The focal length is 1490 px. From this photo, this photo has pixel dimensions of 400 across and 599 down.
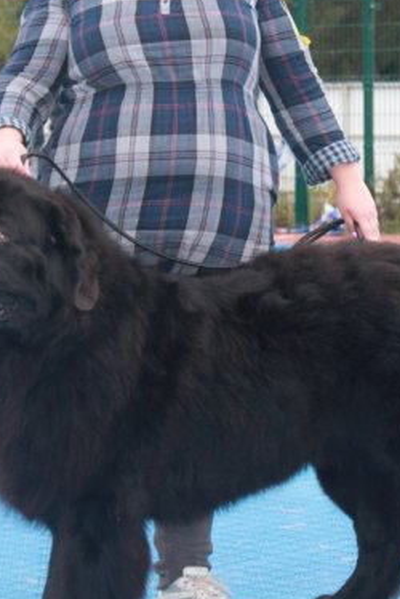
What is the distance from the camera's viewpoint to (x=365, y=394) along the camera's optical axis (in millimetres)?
3295

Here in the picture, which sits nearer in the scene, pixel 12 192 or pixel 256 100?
pixel 12 192

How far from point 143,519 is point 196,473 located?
15cm

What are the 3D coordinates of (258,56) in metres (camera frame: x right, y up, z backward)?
(0.14, 0.60, -3.67)

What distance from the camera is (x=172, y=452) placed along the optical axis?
3.19 m

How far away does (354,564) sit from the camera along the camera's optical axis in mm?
3958

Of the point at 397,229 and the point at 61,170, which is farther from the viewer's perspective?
the point at 397,229

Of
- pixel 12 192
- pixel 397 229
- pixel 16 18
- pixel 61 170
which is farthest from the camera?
pixel 16 18

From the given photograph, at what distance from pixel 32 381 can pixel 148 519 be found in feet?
1.38

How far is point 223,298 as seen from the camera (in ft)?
10.8

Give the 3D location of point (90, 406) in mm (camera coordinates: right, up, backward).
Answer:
(-225, -219, -3094)

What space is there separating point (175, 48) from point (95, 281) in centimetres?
74

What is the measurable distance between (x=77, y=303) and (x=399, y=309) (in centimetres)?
74

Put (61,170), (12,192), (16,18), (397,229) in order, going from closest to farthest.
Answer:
(12,192)
(61,170)
(397,229)
(16,18)

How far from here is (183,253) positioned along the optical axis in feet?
11.7

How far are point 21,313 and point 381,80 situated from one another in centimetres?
1230

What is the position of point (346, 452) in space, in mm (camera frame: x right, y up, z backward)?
(332, -346, -3394)

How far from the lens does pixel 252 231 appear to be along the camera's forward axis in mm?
3621

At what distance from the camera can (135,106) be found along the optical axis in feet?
11.5

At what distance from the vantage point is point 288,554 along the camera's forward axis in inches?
161

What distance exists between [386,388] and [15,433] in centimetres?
82

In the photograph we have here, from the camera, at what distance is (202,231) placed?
11.7 feet
